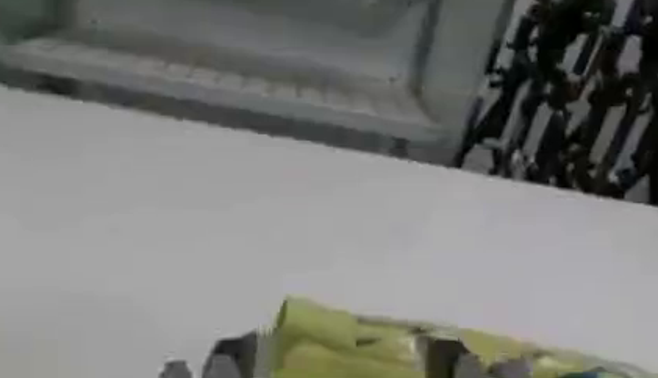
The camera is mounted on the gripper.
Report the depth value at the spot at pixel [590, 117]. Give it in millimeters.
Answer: 1230 millimeters.
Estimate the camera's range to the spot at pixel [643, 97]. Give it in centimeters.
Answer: 125.7 centimeters.
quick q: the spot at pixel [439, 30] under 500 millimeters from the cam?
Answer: No.
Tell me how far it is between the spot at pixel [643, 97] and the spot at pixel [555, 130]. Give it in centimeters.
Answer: 31.2 centimeters.
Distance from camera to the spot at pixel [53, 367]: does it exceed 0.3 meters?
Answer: No.
